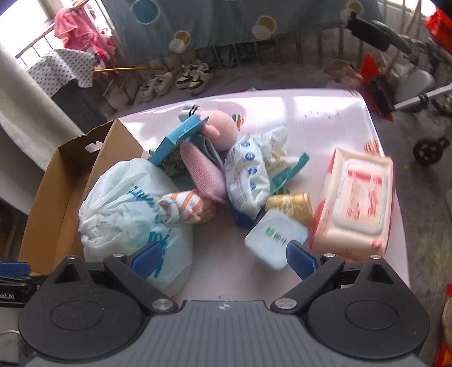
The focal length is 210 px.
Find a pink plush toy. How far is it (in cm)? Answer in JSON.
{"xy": [223, 130], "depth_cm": 35.1}
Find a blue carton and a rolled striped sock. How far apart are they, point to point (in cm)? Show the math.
Blue carton: pixel (181, 135), depth: about 28.6 cm
Rolled striped sock: pixel (186, 209), depth: about 26.4 cm
Offset across the image: about 10.2 cm
Depth offset = 28.6 - 26.4 = 2.2 cm
Distance = sqrt(offset across the image^2 + depth offset^2) = sqrt(10.2^2 + 2.2^2) = 10.4 cm
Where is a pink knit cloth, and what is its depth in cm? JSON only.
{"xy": [202, 175], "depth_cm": 29.7}
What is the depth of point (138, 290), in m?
0.062
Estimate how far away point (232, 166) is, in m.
0.310
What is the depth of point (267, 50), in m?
1.185
